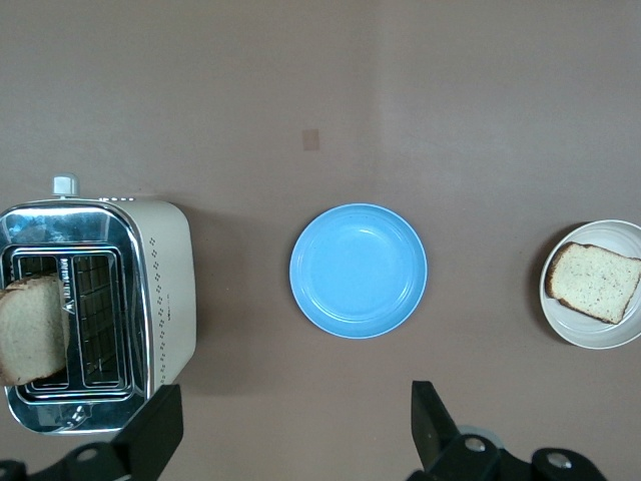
Which way across the photo must the toaster be dragged so that it reaches the blue plate at column 359, row 261? Answer right or left.
Answer:
right
right or left: where does the slice have to go to get to the blue plate at column 359, row 261?
Answer:
left
Is the blue plate at column 359, row 261 more than 400 millimetres wide from edge to edge? Return a boolean.
Answer:
false
Does the blue plate at column 359, row 261 lie farther from the camera than the toaster, or closer to it?
Answer:
farther
